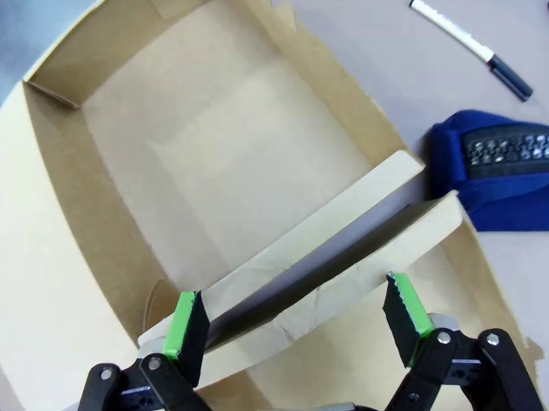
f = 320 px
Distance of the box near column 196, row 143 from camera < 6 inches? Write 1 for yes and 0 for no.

0

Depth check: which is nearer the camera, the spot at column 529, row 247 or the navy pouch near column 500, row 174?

The navy pouch near column 500, row 174 is closest.

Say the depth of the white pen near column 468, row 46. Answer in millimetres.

The white pen near column 468, row 46 sits about 230 millimetres away.

